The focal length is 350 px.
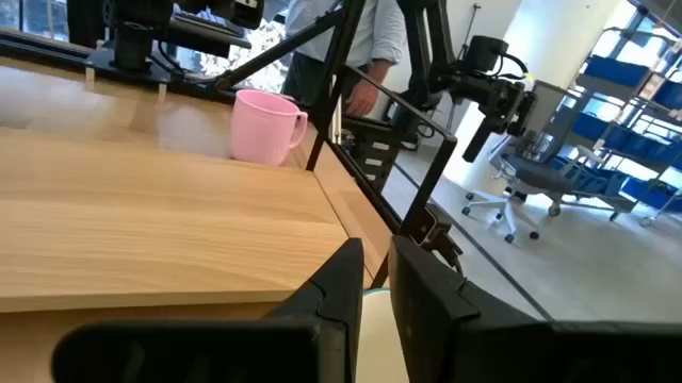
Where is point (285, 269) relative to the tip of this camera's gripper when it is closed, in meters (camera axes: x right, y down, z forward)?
(-0.056, 0.038, 0.157)

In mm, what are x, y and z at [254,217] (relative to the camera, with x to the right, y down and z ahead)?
(-82, 20, 313)

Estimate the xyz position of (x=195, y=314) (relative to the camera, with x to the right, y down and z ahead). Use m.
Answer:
(-0.104, 0.083, 0.240)

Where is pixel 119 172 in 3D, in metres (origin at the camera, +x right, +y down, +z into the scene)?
(-0.198, -0.020, 0.303)

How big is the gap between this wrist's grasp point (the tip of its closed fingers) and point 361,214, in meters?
0.370

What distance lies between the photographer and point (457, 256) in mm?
411

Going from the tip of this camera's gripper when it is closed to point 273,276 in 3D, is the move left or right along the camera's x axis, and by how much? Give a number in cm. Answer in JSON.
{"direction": "left", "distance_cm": 6.3}

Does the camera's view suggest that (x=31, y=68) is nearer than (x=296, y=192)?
No

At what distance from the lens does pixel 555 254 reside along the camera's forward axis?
7.879 feet

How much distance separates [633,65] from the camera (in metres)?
2.370

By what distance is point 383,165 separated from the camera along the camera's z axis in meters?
0.871

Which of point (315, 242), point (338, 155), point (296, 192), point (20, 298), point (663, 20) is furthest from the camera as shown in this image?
point (663, 20)

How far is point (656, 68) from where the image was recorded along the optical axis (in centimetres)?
244.3

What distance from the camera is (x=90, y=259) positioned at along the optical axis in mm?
216

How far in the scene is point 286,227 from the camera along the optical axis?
31.6 centimetres

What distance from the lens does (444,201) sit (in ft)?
8.894

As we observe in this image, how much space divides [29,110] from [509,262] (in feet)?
7.340

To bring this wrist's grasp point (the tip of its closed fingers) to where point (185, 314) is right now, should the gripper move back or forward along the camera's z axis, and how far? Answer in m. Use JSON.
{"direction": "forward", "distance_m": 0.128}

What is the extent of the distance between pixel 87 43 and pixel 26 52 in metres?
0.286

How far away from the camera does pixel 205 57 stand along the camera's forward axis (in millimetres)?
1002

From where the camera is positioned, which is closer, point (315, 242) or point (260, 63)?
point (315, 242)

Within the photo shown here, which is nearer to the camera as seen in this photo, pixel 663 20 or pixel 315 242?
pixel 315 242

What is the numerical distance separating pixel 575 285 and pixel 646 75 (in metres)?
1.544

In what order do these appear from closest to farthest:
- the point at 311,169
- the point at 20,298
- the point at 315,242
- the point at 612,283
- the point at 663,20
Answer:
the point at 20,298, the point at 315,242, the point at 311,169, the point at 612,283, the point at 663,20

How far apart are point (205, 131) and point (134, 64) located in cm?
20.6

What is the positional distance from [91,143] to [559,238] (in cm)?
307.5

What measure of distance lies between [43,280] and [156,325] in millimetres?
221
